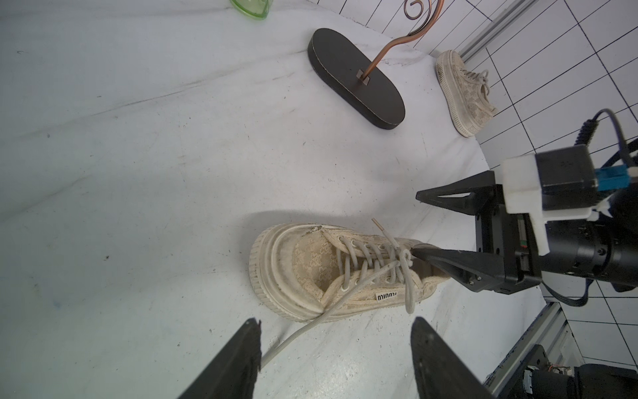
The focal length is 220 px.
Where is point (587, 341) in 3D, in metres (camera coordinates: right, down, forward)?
(0.642, 0.328, 0.552)

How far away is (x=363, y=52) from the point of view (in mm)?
480

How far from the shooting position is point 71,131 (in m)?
0.192

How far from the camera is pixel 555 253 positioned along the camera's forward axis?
202mm

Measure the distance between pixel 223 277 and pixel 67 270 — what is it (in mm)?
108

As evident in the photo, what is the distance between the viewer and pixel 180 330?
0.189 meters

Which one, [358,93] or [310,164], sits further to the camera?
[358,93]

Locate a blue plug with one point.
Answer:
(614, 181)

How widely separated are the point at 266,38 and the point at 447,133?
0.467 m

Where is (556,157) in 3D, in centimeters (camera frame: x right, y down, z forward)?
(15.3, -2.7, 15.0)

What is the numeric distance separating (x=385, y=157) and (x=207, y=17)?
12.96 inches

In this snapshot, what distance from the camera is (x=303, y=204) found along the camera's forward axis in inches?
11.35

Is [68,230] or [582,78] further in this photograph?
[582,78]

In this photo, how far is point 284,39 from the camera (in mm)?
365

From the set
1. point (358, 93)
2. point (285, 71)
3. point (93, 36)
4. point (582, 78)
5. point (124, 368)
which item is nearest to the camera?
point (124, 368)

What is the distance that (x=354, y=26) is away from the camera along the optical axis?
1.637 ft

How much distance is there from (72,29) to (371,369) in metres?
0.459

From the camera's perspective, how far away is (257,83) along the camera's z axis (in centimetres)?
31.0
